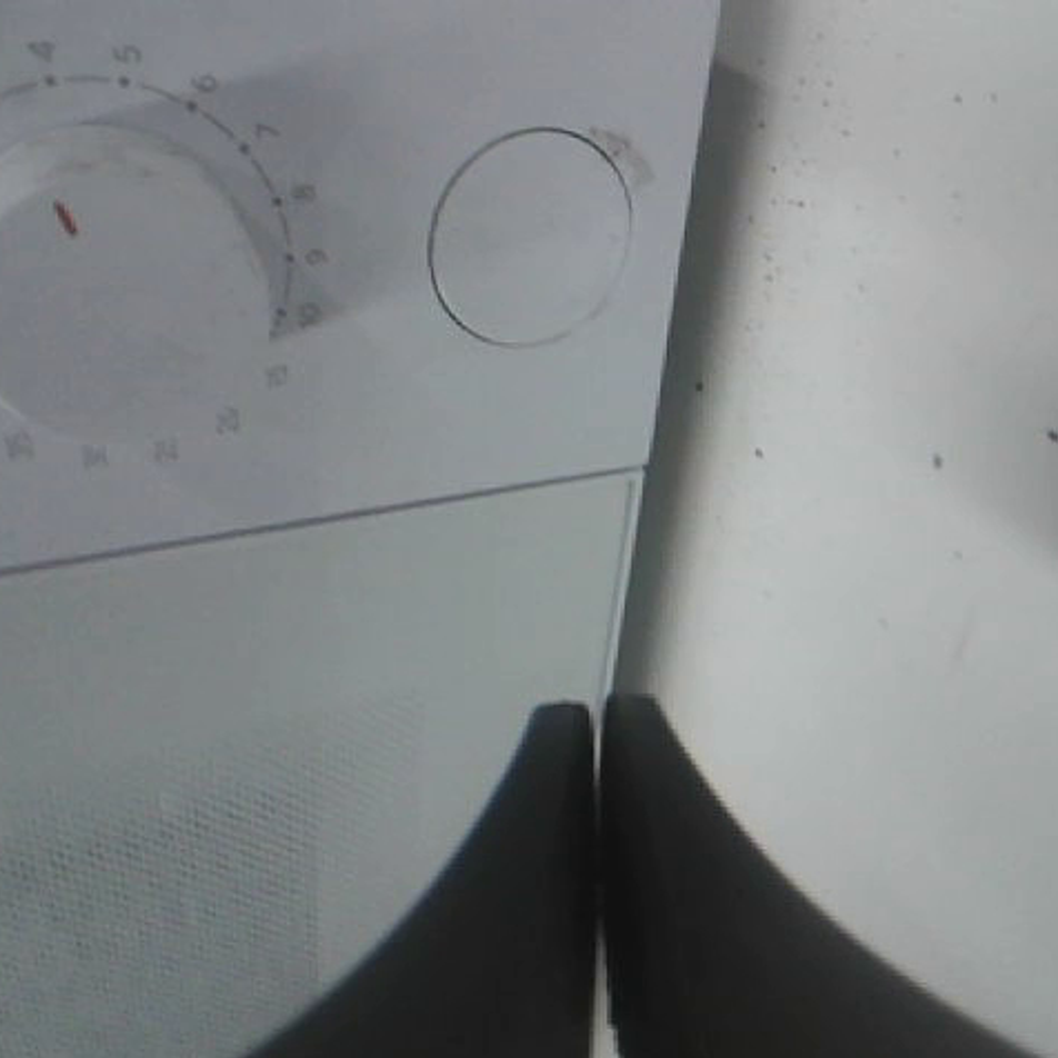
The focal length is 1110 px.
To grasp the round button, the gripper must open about 1.3in.
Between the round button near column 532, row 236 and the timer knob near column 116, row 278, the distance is 2.5in.
